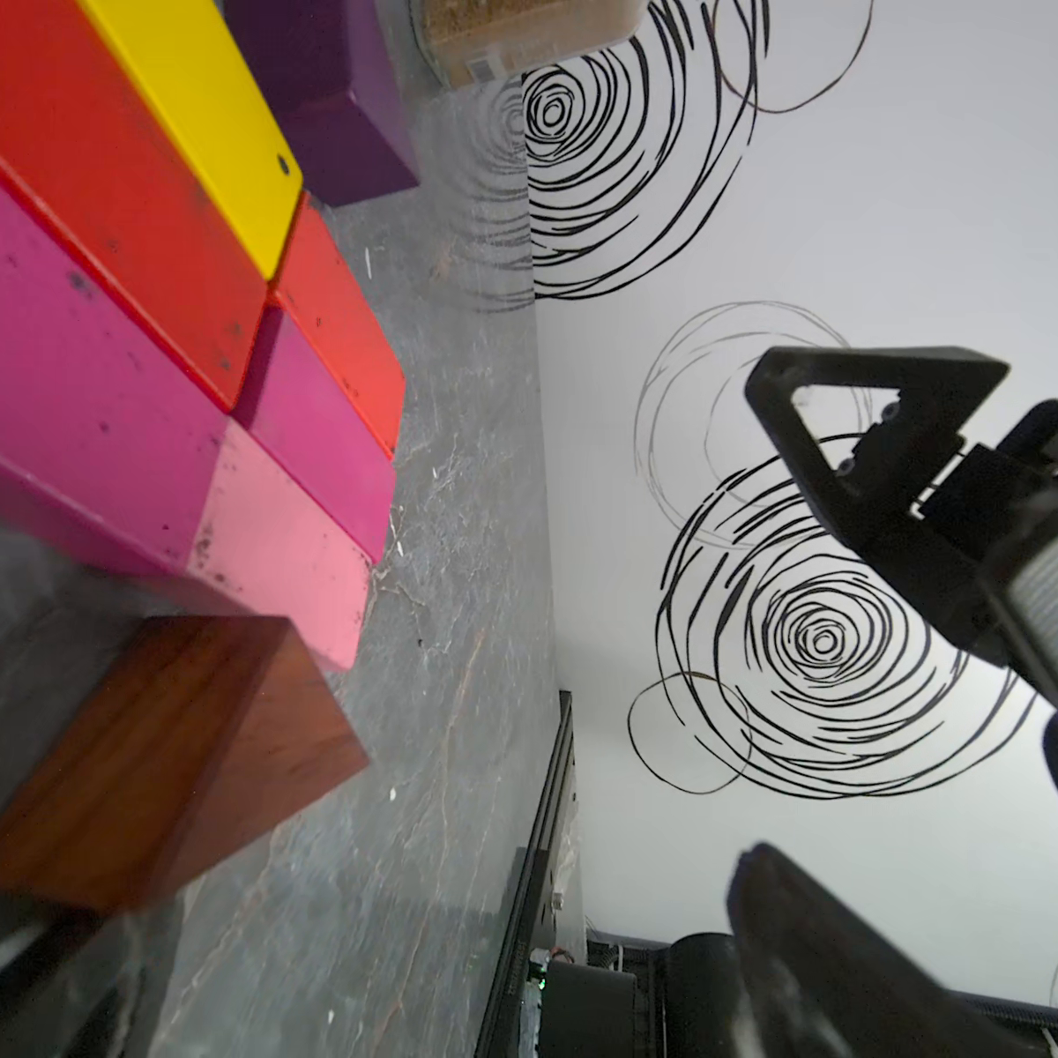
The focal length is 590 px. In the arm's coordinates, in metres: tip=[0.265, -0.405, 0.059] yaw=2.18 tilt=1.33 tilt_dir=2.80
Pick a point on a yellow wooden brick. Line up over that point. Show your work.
Yellow wooden brick: at (171, 41)
Where the gripper would land: (186, 837)
Offset right in the picture ≈ -0.030 m
Offset up in the picture ≈ 0.122 m
Picture right, in the arm's axes = (cos(yaw), sin(yaw)) = (cos(2.18), sin(2.18)) = (-0.572, 0.820)
Picture up, in the arm's axes = (-sin(yaw), cos(yaw)) = (-0.820, -0.572)
Move = offset right × picture right + offset up × picture up = -0.030 × (-0.572, 0.820) + 0.122 × (-0.820, -0.572) = (-0.083, -0.094) m
Target = tip + move = (0.265, -0.405) + (-0.083, -0.094) = (0.182, -0.499) m
Length of the move = √((-0.083)² + (-0.094)²) = 0.125 m
Lined up before moving (within 0.02 m)? 0.125 ≥ 0.02, so no
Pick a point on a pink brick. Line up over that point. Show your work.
Pink brick: at (294, 409)
Where the gripper would land: (186, 837)
Offset right in the picture ≈ 0.008 m
Offset up in the picture ≈ 0.078 m
Picture right, in the arm's axes = (cos(yaw), sin(yaw)) = (cos(2.18), sin(2.18)) = (-0.572, 0.820)
Picture up, in the arm's axes = (-sin(yaw), cos(yaw)) = (-0.820, -0.572)
Move = offset right × picture right + offset up × picture up = 0.008 × (-0.572, 0.820) + 0.078 × (-0.820, -0.572) = (-0.069, -0.038) m
Target = tip + move = (0.265, -0.405) + (-0.069, -0.038) = (0.196, -0.443) m
Length of the move = √((-0.069)² + (-0.038)²) = 0.079 m
Lined up before moving (within 0.02 m)? 0.079 ≥ 0.02, so no
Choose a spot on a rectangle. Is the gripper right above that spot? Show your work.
Rectangle: at (12, 68)
Where the gripper would land: (186, 837)
Offset right in the picture ≈ -0.052 m
Offset up in the picture ≈ 0.097 m
Picture right, in the arm's axes = (cos(yaw), sin(yaw)) = (cos(2.18), sin(2.18)) = (-0.572, 0.820)
Picture up, in the arm's axes = (-sin(yaw), cos(yaw)) = (-0.820, -0.572)
Move = offset right × picture right + offset up × picture up = -0.052 × (-0.572, 0.820) + 0.097 × (-0.820, -0.572) = (-0.050, -0.098) m
Target = tip + move = (0.265, -0.405) + (-0.050, -0.098) = (0.215, -0.503) m
Length of the move = √((-0.050)² + (-0.098)²) = 0.110 m
Lined up (within 0.02 m)? 0.110 ≥ 0.02, so no
